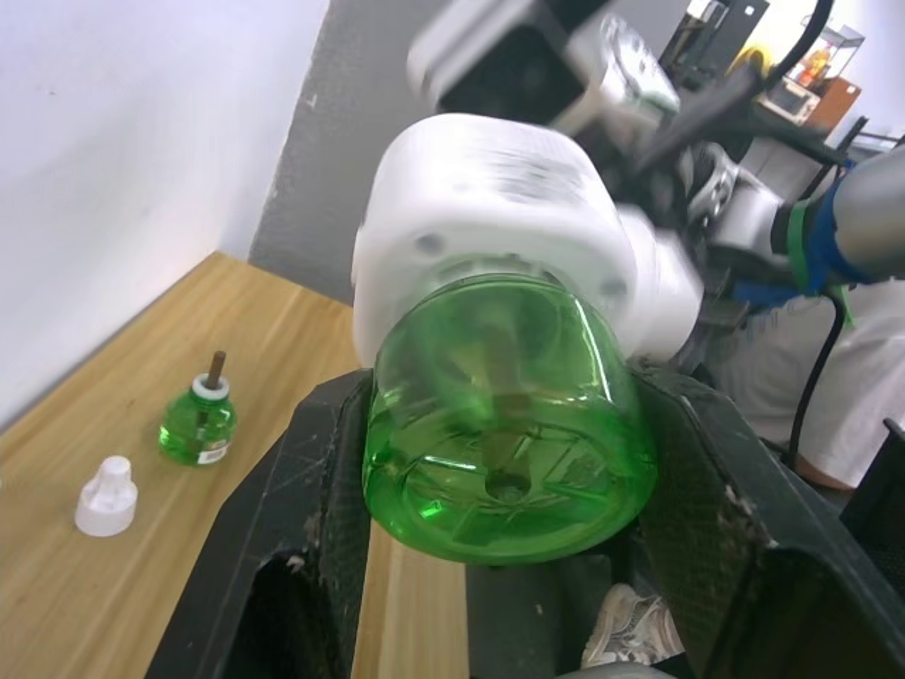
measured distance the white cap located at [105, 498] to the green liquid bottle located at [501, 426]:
282 mm
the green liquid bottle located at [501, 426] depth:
73 mm
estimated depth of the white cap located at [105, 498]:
279 mm
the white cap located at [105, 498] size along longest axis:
43 mm
